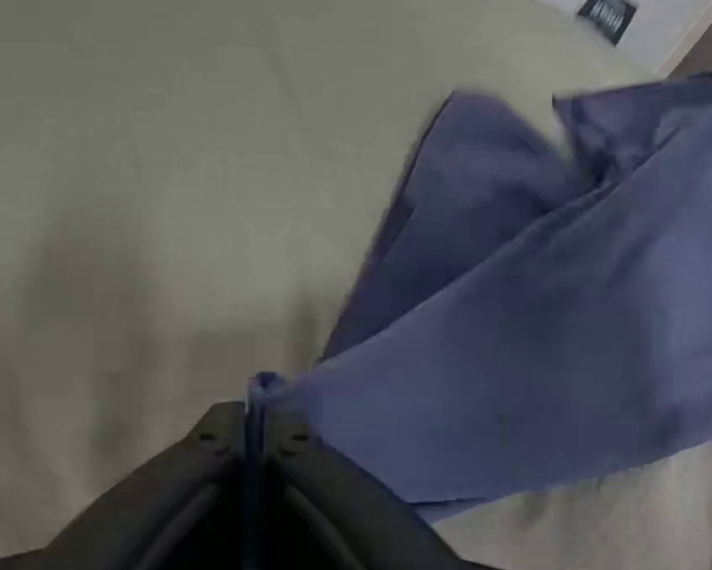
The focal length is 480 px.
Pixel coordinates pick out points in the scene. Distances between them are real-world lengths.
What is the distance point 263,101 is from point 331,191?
0.251 ft

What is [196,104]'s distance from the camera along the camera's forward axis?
0.827 ft

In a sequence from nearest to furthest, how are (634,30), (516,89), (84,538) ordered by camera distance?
1. (84,538)
2. (516,89)
3. (634,30)

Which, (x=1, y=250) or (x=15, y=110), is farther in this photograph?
(x=15, y=110)

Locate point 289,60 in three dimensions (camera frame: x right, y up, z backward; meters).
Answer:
(-0.044, 0.162, -0.318)

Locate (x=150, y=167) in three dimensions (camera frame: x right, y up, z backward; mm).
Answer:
(-102, 58, -217)

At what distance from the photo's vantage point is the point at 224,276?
0.210 m

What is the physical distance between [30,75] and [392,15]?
14.55 inches

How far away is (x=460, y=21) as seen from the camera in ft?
1.746

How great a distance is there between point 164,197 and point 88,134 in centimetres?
5.5

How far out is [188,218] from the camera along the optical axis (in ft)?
0.703

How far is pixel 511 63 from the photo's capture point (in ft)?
1.738

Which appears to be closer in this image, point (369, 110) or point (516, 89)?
point (369, 110)

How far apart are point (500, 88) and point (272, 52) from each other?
0.268 meters

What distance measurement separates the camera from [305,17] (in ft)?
1.194

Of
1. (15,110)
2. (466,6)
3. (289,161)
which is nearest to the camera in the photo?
(15,110)

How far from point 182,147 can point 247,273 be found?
8.0 centimetres

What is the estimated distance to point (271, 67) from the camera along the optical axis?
0.303 metres

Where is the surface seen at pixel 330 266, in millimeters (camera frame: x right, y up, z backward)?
(-13, 9, -242)

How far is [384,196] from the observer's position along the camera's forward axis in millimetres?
288

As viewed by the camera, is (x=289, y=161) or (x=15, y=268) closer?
(x=15, y=268)

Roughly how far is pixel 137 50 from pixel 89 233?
14.5 cm

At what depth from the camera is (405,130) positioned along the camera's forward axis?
13.30 inches
